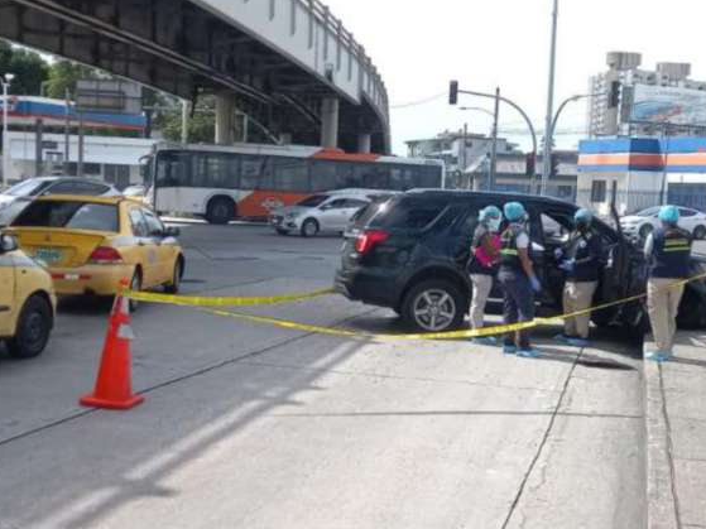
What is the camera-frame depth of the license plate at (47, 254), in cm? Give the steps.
Opposite edges: (32, 254), (62, 254)
Real span across the line of sight: about 36.6 cm
Span in the image = 62 - 32 = 30 px
Focal length: about 930 px
Distance = focal length * real span / span in the image = 930 * 36.6 / 30 = 1134.6 cm
